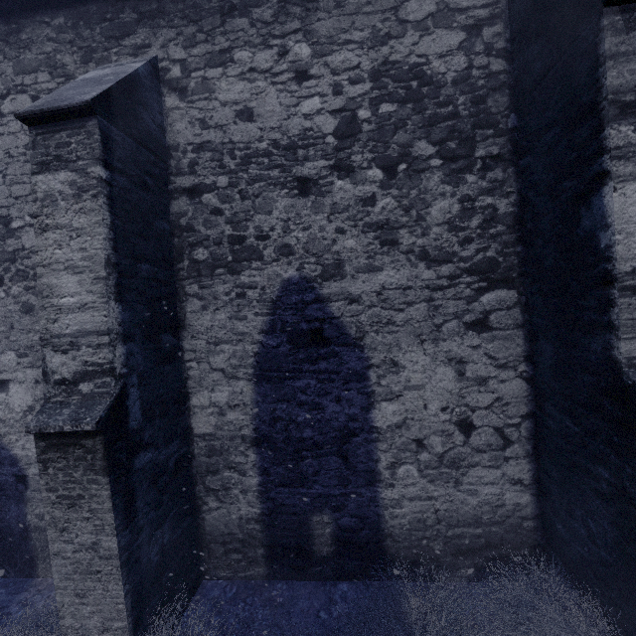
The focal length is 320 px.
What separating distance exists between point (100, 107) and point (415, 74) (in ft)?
9.58

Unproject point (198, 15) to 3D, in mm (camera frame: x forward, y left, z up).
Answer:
(3436, 1294, 3269)

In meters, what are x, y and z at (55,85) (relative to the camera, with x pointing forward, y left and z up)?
(3.65, 3.02, 2.66)

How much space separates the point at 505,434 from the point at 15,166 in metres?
6.24

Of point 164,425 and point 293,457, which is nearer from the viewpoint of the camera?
point 164,425

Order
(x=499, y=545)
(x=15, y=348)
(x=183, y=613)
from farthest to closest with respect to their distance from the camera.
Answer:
(x=15, y=348) > (x=499, y=545) > (x=183, y=613)

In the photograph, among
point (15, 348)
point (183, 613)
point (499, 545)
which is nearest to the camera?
point (183, 613)

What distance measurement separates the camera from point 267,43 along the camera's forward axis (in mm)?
3361

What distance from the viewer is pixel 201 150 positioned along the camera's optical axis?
3.48 metres

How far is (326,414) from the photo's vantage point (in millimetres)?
3434

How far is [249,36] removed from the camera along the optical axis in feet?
11.1

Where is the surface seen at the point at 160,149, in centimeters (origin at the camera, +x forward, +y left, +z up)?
(340, 169, 180)

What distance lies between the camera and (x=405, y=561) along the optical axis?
3393 mm

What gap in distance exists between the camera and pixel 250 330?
3494 millimetres

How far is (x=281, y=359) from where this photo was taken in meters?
3.47

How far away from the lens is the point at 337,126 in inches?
130

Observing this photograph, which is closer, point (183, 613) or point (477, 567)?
point (183, 613)

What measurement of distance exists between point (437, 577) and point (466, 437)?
53.4 inches

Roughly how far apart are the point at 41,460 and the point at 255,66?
4.20m

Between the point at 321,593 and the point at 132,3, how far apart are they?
6.71 m

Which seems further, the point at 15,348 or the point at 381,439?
the point at 15,348

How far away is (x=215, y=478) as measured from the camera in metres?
3.60

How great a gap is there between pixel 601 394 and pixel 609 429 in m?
0.25
